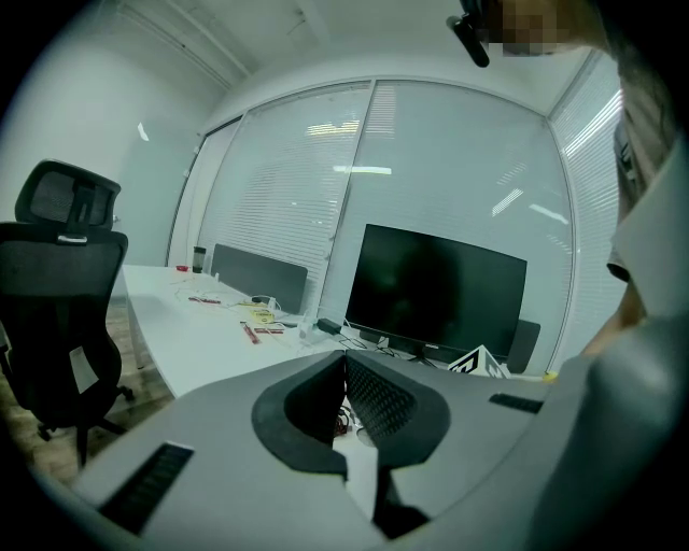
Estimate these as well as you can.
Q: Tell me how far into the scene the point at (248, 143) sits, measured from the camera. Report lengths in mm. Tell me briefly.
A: The distance between the lens and the point at (248, 143) is 1011 mm.
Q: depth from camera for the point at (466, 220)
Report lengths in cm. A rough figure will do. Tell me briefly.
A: The distance between the lens and the point at (466, 220) is 58 cm.
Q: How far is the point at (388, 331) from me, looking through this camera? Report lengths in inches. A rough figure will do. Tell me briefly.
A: The point at (388, 331) appears at a camera distance of 20 in.
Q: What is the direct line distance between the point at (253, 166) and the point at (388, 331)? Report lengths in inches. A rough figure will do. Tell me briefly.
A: The distance separating the point at (253, 166) and the point at (388, 331) is roughly 53 in.
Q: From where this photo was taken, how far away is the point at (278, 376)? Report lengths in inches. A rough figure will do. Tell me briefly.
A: The point at (278, 376) sits 3 in from the camera.
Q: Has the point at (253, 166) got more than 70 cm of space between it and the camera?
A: Yes.
